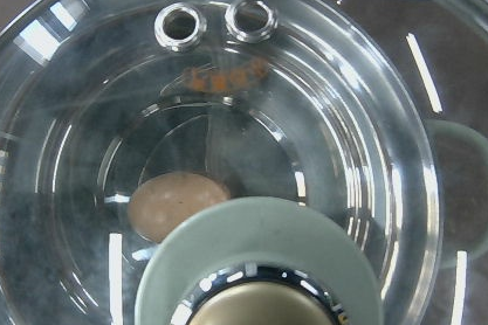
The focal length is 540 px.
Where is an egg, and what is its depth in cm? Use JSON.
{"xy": [169, 198], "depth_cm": 27.9}
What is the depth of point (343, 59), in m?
0.22
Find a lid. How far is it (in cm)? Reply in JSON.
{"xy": [203, 32], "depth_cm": 21.7}
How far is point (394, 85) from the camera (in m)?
0.22
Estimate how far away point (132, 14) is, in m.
0.20
